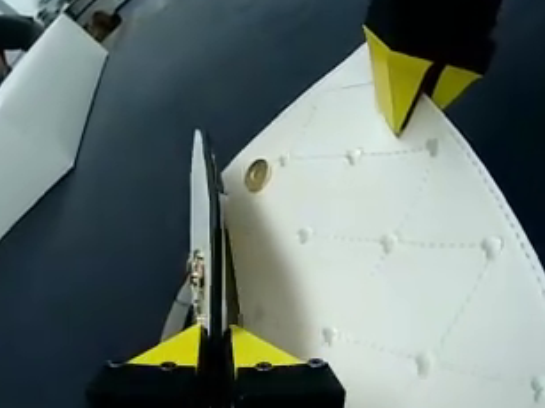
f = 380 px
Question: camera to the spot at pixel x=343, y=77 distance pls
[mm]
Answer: 186

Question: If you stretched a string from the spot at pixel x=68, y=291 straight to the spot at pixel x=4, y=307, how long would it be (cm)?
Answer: 19.6

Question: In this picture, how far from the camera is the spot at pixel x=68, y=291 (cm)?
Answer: 34.2

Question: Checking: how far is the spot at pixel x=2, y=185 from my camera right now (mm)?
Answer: 484

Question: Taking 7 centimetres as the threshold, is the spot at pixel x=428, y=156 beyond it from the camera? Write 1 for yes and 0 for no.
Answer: 1

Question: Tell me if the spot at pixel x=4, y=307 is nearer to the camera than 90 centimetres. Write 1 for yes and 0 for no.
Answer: 1

